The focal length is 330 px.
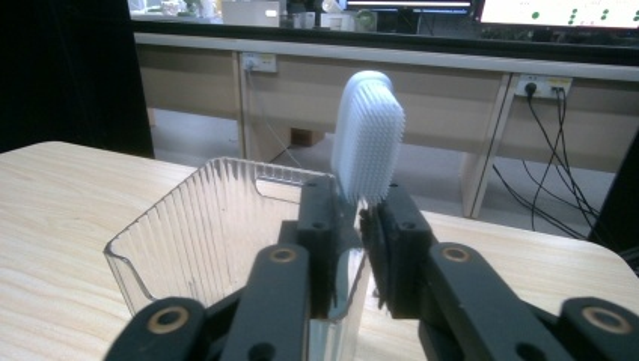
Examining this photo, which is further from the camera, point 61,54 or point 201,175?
point 61,54

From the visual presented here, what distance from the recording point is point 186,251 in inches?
7.49

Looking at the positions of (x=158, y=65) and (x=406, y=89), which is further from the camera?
(x=158, y=65)

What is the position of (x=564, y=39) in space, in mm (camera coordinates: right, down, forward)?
(993, -571, 1316)

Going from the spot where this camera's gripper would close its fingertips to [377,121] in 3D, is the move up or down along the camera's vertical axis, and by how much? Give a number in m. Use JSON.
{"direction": "up", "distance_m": 0.021}

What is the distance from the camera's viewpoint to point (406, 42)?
34.42 inches

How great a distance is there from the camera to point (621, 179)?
0.93m

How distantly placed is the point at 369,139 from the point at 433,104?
4.424ft

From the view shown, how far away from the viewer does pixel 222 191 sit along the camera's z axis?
20.9cm

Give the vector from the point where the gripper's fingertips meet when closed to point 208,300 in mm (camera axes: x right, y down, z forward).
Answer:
(-82, 73, 104)

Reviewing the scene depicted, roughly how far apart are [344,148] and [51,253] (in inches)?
12.81

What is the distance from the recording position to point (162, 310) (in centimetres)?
5.6

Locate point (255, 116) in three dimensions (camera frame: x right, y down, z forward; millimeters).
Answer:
(-313, -316, 1615)

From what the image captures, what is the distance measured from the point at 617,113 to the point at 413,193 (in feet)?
2.73

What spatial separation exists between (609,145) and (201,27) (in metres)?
1.45

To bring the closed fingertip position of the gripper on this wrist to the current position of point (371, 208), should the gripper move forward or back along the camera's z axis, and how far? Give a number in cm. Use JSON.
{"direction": "back", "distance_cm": 2.3}

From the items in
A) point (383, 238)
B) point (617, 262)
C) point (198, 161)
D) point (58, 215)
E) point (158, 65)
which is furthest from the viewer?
point (198, 161)

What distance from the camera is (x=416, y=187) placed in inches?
68.72

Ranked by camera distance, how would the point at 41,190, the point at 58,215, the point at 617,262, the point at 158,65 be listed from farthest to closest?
1. the point at 158,65
2. the point at 41,190
3. the point at 58,215
4. the point at 617,262

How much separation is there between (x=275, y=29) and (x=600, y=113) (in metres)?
1.14

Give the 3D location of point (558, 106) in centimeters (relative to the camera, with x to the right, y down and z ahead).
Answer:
(85.6, -26.7, 116.3)

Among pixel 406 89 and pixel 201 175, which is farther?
pixel 406 89

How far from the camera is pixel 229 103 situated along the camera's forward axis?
5.261ft

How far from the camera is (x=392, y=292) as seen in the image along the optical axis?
0.08 metres

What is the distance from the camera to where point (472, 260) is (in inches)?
2.64

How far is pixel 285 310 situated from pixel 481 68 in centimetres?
135.4

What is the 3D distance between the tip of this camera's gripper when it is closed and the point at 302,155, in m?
1.92
